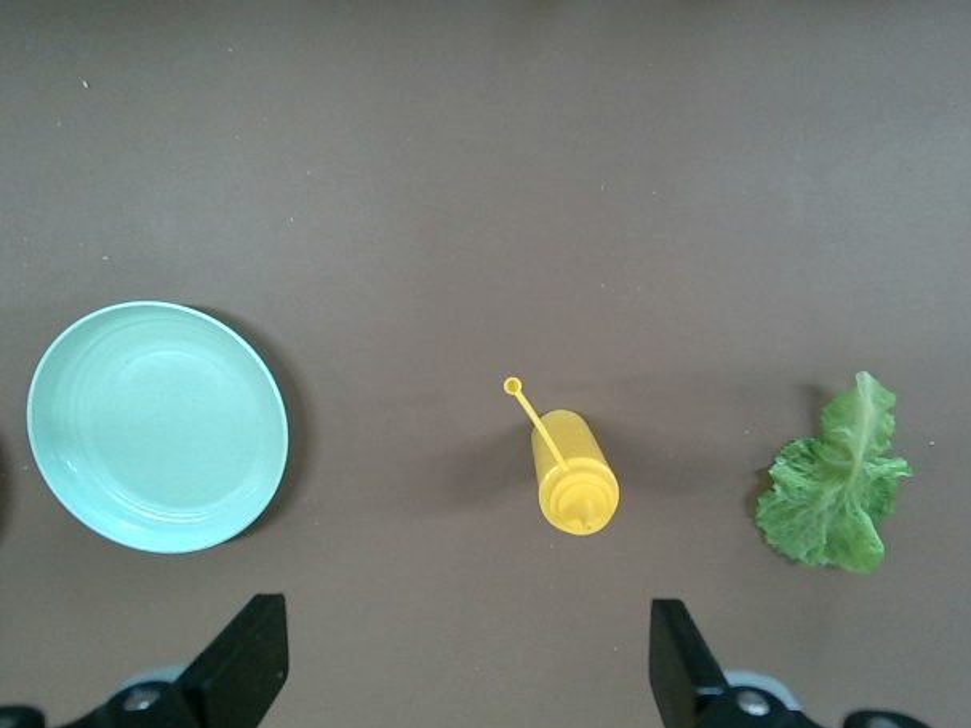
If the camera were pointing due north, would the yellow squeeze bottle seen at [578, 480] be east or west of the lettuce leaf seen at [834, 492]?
west

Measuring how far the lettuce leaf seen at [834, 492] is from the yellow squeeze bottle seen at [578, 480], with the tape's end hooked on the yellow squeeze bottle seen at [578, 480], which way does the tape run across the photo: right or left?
right

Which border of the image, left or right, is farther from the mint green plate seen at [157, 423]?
right

